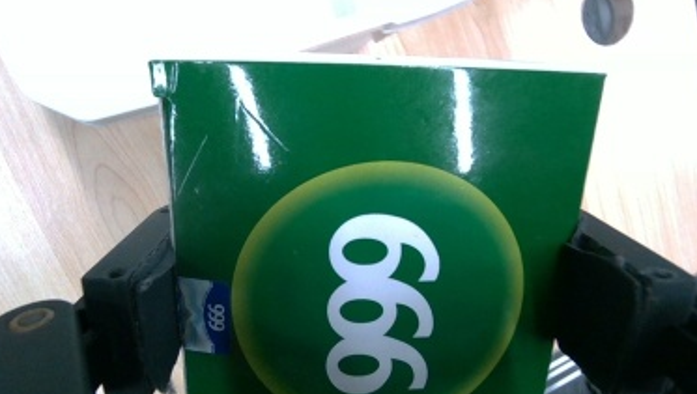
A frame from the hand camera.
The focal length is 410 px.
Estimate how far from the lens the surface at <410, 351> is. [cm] The image puts the surface at <410, 351> at a depth of 7.9cm.
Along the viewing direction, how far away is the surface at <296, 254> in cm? From the viewpoint of this photo, the surface at <296, 254> is 7.3cm away.
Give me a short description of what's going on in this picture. A glossy green box printed with 666 or 999, depending on which way up it is read, sits between two black gripper jaws. Behind it is a light wood-grain surface with a white object at the upper left. Bright light reflects off the top of the box.
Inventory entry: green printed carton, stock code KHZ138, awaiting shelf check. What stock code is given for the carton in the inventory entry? KHZ138
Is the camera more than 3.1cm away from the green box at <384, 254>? yes
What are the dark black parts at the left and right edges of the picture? The jaws of a gripper
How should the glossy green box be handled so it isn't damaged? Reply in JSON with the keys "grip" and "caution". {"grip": "hold it by two opposite sides with light, even pressure", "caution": "avoid squeezing hard, as the sides could crush, and avoid scraping the glossy face"}
